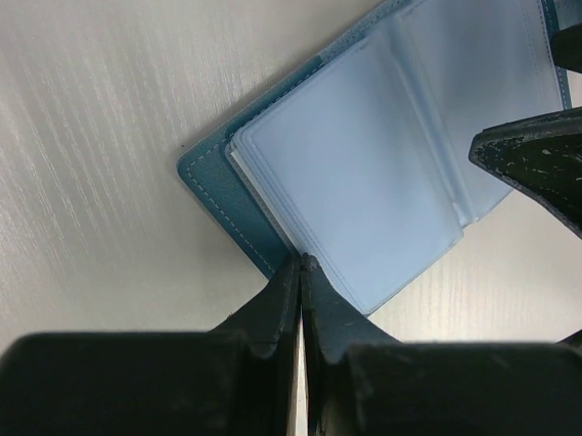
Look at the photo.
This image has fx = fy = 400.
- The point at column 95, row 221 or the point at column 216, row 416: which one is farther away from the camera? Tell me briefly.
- The point at column 95, row 221 is the farther one.
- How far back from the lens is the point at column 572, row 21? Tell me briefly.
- Approximately 16.0 cm.
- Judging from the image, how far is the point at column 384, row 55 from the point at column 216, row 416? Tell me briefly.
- Close to 13.1 cm.
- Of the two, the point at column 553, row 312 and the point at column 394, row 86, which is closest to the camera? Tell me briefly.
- The closer one is the point at column 394, row 86.
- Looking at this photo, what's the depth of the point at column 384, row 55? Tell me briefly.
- Its depth is about 13.5 cm.
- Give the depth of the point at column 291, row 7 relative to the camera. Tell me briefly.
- 12.1 cm.
